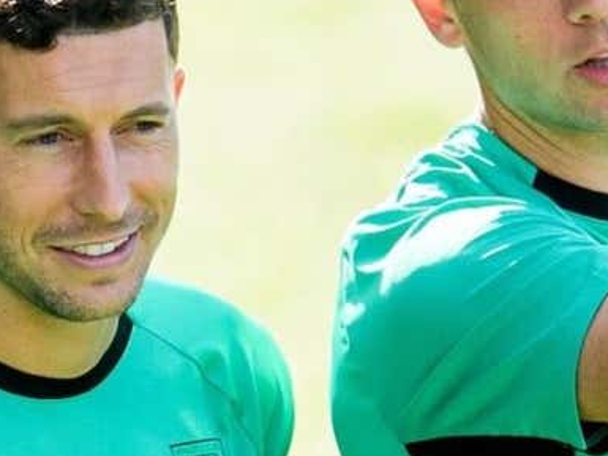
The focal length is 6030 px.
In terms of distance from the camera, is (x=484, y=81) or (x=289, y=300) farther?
(x=289, y=300)

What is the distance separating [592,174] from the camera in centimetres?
1097

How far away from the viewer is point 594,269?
387 inches

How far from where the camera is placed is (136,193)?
11.2 m

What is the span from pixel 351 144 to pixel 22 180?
84.0 ft

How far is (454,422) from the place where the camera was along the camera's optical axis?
10.2m

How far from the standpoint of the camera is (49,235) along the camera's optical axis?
1108 cm

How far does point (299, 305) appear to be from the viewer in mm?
32936

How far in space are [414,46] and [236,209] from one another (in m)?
3.94

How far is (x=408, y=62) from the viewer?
127ft

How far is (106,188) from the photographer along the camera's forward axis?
1100 centimetres

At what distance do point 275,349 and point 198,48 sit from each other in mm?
27487

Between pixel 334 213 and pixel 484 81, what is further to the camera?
pixel 334 213

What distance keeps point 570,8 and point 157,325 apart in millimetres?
1334

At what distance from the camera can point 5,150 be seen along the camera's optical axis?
11.1 m

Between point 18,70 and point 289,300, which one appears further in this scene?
point 289,300

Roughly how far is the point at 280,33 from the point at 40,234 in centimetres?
2864

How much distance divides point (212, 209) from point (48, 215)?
2427 cm

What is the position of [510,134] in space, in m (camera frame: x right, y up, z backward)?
(0.38, 0.17, -11.05)

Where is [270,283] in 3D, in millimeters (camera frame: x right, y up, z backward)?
(-185, -309, -33656)

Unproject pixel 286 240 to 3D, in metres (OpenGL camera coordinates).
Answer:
(-0.10, -0.07, -34.69)
